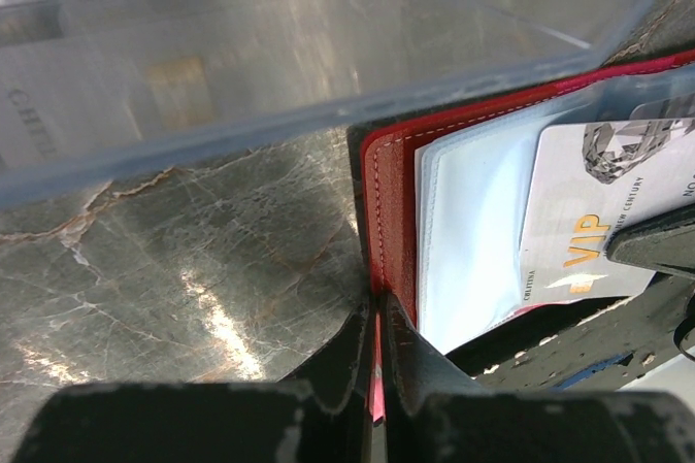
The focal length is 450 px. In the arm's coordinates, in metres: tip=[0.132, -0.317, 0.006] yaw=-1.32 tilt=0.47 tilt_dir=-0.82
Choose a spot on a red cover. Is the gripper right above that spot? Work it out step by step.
Red cover: pixel (390, 144)
Going straight down, the gripper lands at: (375, 300)
Gap right in the image ≈ 0.002 m
Gap up in the image ≈ 0.057 m
Image right, in the arm's axes = (cos(yaw), sin(yaw)) = (cos(-1.32), sin(-1.32)) = (0.248, -0.969)
Image up, in the arm's axes = (-sin(yaw), cos(yaw)) = (0.969, 0.248)
Move = gap right * image right + gap up * image up = 0.002 * (0.248, -0.969) + 0.057 * (0.969, 0.248) = (0.056, 0.012) m
New position = tip + move = (0.132, -0.317) + (0.056, 0.012) = (0.188, -0.305) m
Length of the move = sqrt(0.056^2 + 0.012^2) = 0.057 m
Lined up (within 0.02 m)? 0.057 >= 0.02, so no
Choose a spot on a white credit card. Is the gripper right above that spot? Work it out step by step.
White credit card: pixel (623, 170)
Going straight down, the gripper lands at: (375, 300)
Gap right in the image ≈ 0.075 m
Gap up in the image ≈ 0.042 m
Image right, in the arm's axes = (cos(yaw), sin(yaw)) = (cos(-1.32), sin(-1.32)) = (0.248, -0.969)
Image up, in the arm's axes = (-sin(yaw), cos(yaw)) = (0.969, 0.248)
Move = gap right * image right + gap up * image up = 0.075 * (0.248, -0.969) + 0.042 * (0.969, 0.248) = (0.059, -0.062) m
New position = tip + move = (0.132, -0.317) + (0.059, -0.062) = (0.191, -0.379) m
Length of the move = sqrt(0.059^2 + (-0.062)^2) = 0.086 m
Lined up (within 0.02 m)? 0.086 >= 0.02, so no
